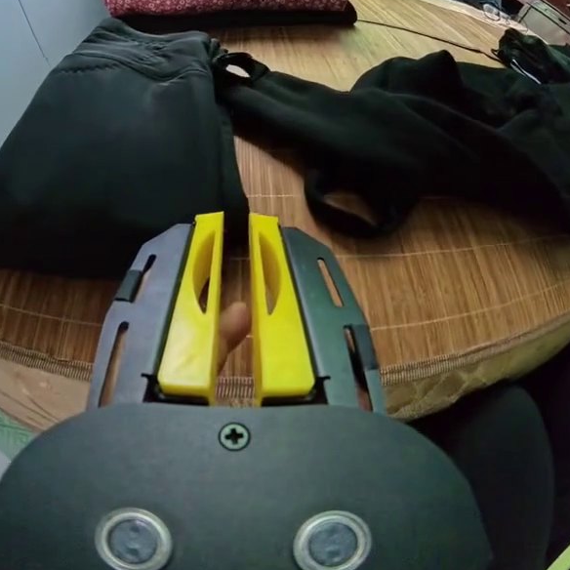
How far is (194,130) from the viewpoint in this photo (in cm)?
21.0

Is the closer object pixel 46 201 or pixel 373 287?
pixel 46 201

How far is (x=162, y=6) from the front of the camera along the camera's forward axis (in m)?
0.34

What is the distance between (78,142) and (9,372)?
231 mm

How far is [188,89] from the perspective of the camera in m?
0.22

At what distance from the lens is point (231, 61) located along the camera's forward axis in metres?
0.29

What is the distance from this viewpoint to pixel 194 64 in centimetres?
23.0

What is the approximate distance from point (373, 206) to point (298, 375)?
24.8cm

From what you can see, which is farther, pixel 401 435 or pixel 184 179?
pixel 184 179

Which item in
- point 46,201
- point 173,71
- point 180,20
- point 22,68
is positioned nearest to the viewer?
point 46,201

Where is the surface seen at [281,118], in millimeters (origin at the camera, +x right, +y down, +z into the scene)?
(2, -186, 275)

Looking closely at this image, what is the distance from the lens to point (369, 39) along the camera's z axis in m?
0.45

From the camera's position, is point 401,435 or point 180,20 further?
point 180,20

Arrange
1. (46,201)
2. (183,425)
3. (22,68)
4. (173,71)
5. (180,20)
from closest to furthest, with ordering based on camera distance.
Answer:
(183,425)
(46,201)
(173,71)
(180,20)
(22,68)

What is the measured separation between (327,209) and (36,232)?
0.866 feet

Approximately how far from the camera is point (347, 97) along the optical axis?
0.900 feet

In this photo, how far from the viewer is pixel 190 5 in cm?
36.0

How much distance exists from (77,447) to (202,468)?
26 mm

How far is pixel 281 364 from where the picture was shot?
0.242 feet

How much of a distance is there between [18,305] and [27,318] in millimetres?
19

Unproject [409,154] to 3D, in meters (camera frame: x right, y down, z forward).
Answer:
(0.138, -0.130, 0.261)

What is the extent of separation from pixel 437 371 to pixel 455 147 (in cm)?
23.3

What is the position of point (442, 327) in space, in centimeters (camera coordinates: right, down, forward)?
(14.7, 4.4, 24.2)
